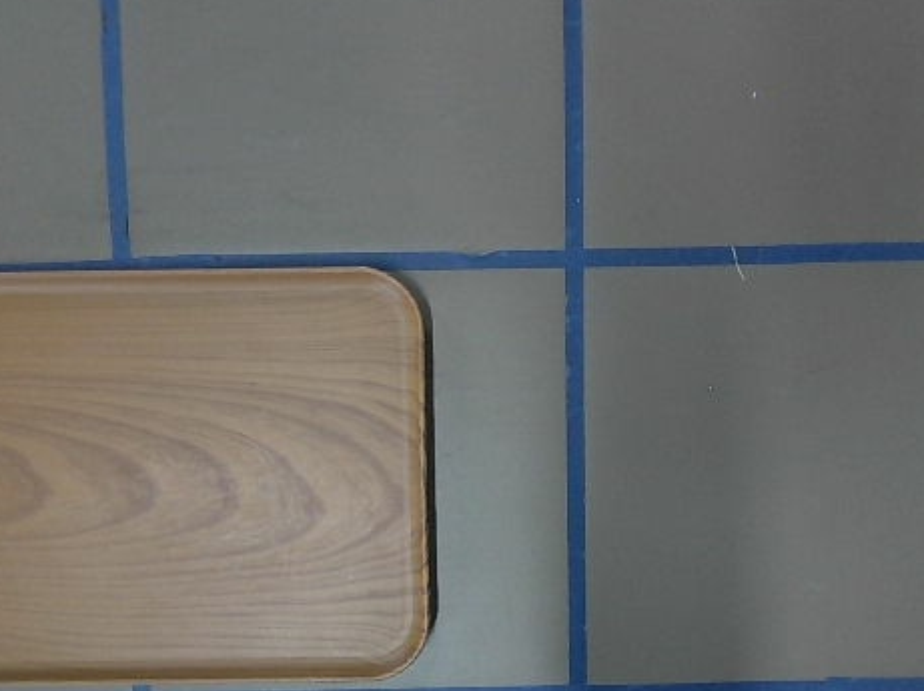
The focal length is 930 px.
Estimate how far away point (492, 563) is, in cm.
51.4
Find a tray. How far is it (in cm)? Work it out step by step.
Position in the image: (141, 475)
Opposite edges: (141, 273), (145, 679)
Apparent size = sqrt((145 - 141)^2 + (679 - 273)^2) = 406 px
Real size ≈ 22.4 cm
Distance = focal length * real size / apparent size = 930 * 22.4 / 406 = 51.3 cm
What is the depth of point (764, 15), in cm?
49.0
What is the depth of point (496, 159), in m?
0.496
